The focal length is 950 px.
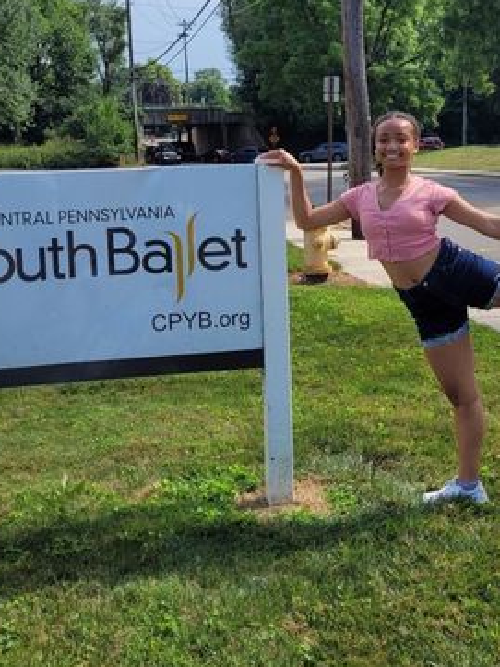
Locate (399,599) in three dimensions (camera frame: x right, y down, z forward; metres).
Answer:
(0.48, 0.85, 3.10)

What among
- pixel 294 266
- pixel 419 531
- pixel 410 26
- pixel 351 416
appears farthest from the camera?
pixel 410 26

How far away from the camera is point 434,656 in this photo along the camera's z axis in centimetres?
279

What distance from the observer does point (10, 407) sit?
225 inches

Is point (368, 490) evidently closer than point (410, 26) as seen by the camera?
Yes

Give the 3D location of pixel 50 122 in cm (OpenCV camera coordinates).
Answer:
(-1328, -1404, 6293)

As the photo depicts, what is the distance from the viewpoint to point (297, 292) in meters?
9.39

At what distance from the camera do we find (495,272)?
3.51 meters

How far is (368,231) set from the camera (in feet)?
11.7

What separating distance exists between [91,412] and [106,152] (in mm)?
48923

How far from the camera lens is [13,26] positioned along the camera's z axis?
3989 centimetres

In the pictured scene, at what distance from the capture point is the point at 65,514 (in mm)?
3964

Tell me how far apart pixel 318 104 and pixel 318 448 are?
53733 mm

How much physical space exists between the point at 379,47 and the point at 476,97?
2136cm

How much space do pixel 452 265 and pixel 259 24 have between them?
2291 inches

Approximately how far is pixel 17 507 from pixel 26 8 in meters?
41.3

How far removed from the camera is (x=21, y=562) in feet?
11.7

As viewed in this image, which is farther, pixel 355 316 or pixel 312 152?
pixel 312 152

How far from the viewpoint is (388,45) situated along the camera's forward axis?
5236cm

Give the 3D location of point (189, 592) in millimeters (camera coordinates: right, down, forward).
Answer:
(-199, 852, 3244)

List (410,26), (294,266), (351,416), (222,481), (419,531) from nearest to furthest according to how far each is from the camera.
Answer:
(419,531)
(222,481)
(351,416)
(294,266)
(410,26)

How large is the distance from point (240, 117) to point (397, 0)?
1947cm

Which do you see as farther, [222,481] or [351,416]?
[351,416]
